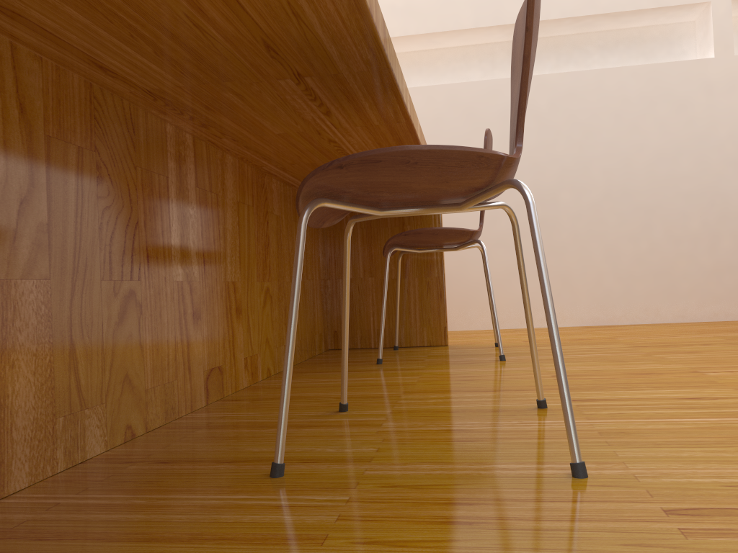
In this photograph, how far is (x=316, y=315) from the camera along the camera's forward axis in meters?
2.27

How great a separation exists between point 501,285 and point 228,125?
2.07 metres

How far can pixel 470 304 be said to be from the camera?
3.10 metres

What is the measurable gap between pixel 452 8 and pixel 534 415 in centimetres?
258

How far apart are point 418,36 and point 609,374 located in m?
2.24

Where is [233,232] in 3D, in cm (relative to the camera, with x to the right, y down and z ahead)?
(-32, -10, 152)

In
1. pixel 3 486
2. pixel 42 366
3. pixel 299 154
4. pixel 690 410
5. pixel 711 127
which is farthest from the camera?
pixel 711 127

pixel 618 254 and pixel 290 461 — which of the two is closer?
pixel 290 461

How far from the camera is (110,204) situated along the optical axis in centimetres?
101

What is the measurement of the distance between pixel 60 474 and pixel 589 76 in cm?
287

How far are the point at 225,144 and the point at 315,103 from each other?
0.35m

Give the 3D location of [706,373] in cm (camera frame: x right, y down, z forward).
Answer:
(76, 22, 143)

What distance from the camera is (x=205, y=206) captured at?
1362 mm

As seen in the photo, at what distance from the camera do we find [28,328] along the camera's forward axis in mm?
806

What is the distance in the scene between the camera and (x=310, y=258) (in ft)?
7.28

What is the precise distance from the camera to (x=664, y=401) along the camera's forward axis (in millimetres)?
1136

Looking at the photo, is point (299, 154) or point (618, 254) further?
point (618, 254)

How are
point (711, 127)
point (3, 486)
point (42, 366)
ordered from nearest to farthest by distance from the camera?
1. point (3, 486)
2. point (42, 366)
3. point (711, 127)

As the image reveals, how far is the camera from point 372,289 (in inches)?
94.4

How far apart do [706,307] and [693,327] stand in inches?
13.0

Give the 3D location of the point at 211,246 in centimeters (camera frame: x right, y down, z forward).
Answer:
(-34, -6, 139)

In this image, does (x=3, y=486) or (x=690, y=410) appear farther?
(x=690, y=410)

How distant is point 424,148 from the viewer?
30.5 inches
